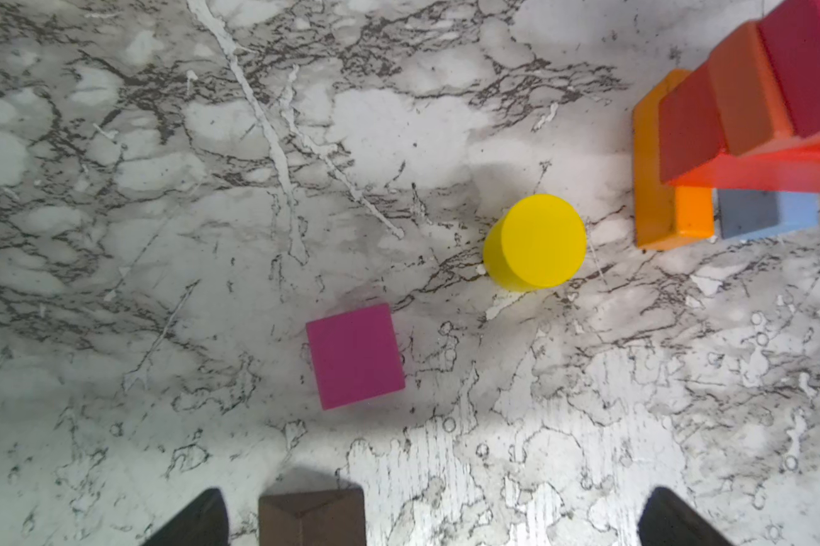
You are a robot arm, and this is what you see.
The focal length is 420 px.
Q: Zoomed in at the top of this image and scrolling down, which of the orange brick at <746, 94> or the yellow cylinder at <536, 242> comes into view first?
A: the orange brick
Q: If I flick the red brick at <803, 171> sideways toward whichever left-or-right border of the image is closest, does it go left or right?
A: right
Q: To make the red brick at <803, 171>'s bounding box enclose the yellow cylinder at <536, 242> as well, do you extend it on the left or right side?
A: left
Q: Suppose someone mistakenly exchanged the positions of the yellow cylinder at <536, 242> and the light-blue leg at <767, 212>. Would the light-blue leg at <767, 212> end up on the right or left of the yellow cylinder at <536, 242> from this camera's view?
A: left
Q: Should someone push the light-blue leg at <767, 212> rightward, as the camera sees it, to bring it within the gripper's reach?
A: no
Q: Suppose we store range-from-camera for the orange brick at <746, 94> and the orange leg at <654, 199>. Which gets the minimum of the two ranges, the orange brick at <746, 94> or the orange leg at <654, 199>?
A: the orange brick
